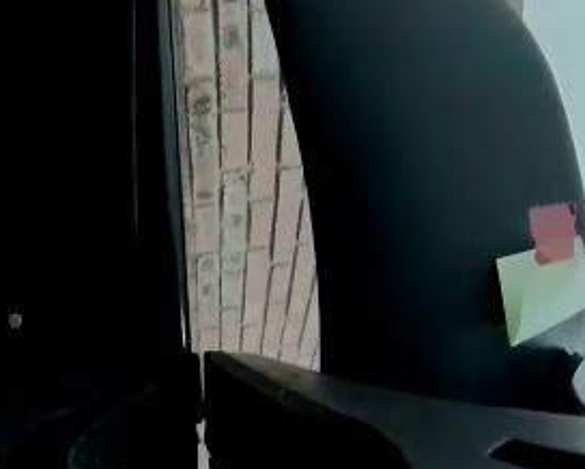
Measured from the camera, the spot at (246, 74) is 50.2 cm away.
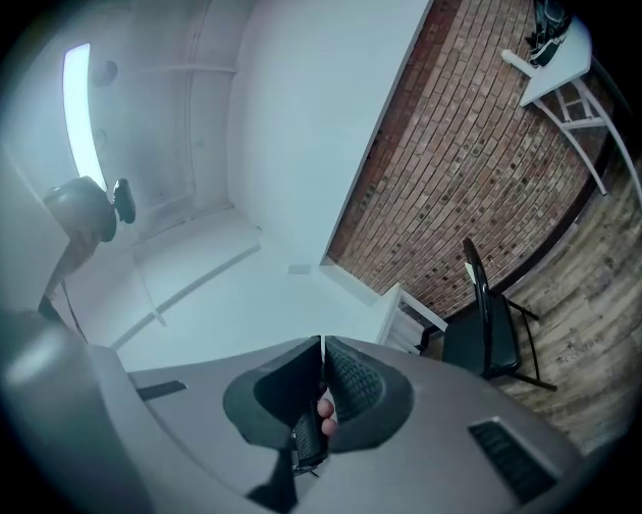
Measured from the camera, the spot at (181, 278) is 114.6 cm away.
